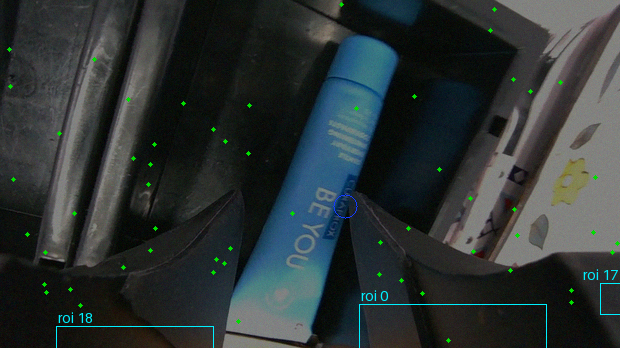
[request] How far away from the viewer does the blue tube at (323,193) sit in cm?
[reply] 14.9 centimeters
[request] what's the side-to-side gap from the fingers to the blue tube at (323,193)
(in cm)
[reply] right: 1.7 centimeters
